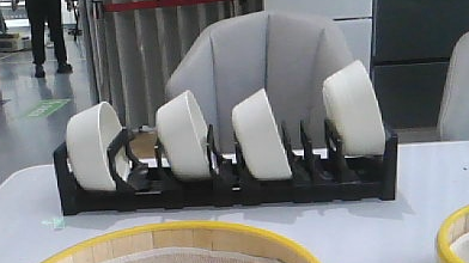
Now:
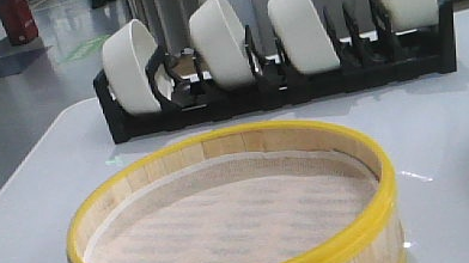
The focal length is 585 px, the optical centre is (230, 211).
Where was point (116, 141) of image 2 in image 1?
[65, 213]
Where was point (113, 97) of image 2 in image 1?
[69, 169]
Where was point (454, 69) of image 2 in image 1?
[392, 198]
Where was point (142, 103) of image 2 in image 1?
[98, 180]
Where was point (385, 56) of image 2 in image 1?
[333, 175]
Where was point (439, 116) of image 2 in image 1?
[376, 240]
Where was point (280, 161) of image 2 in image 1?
[225, 262]
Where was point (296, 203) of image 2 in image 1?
out of view
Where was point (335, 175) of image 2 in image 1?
out of view
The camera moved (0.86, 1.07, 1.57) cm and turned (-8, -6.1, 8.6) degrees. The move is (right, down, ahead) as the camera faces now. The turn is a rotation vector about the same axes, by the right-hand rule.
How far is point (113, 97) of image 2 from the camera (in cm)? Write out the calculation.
Same point in image 1: (69, 169)
Lens distortion: small
With the camera's turn undone = (69, 169) rotated by (8, 6.1, -8.6) degrees = (122, 108)
Shift in y = 108 - 97 = 11 px
Pixels from centre = 108 - 211 = -103 px
Depth = (focal length * move down - pixels from centre * move ahead) / shift = (585 * 1.07 - (-103) * 1.57) / 11 = (625.95 - (-161.71)) / 11 = 787.66 / 11 = 71.6 cm
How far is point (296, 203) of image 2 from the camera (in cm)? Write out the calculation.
Same point in image 1: out of view, so can't triangulate
Estimated depth ≈ 43.1 cm
